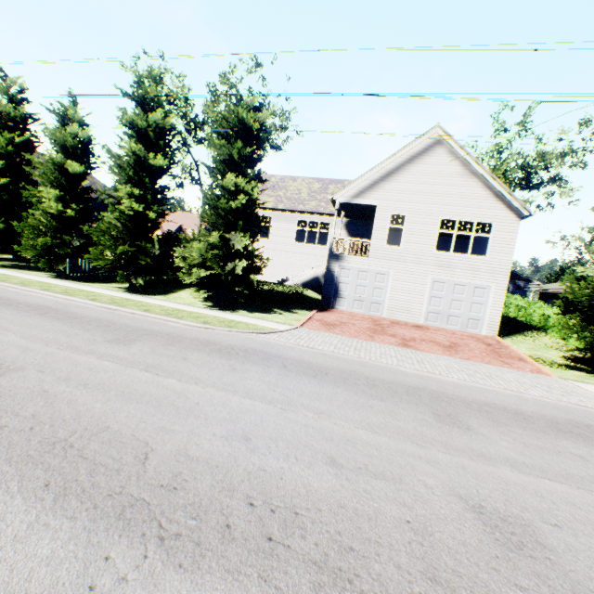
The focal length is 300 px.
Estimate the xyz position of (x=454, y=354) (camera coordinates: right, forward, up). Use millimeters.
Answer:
(6629, 12516, -2405)

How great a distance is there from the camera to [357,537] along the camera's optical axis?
2.91 metres

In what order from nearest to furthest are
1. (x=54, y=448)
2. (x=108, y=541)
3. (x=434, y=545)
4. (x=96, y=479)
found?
(x=108, y=541) → (x=434, y=545) → (x=96, y=479) → (x=54, y=448)

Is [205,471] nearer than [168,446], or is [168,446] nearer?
[205,471]

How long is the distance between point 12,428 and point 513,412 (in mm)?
9196

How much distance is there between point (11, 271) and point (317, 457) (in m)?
21.7

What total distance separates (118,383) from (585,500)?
24.1 ft

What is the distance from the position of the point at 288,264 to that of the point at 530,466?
2135 centimetres

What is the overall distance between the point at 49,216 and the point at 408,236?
2119 centimetres

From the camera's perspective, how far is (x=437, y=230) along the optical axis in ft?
56.7

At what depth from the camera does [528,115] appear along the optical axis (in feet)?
82.8

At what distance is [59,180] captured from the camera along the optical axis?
57.2 feet

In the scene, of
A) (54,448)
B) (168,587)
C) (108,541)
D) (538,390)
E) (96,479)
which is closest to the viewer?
(168,587)

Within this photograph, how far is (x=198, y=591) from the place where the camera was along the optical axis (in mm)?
2238

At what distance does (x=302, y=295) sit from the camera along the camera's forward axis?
2041 centimetres

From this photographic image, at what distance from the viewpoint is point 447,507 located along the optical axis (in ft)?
11.5

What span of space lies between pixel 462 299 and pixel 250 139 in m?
14.6

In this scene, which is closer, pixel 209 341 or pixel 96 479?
pixel 96 479

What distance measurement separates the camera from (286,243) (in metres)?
24.8

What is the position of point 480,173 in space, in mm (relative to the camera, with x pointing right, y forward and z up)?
(10029, 16250, 6779)

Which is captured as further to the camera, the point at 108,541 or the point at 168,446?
the point at 168,446

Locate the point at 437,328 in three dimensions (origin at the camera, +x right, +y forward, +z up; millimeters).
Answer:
(8152, 17219, -1803)

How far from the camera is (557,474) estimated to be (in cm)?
454
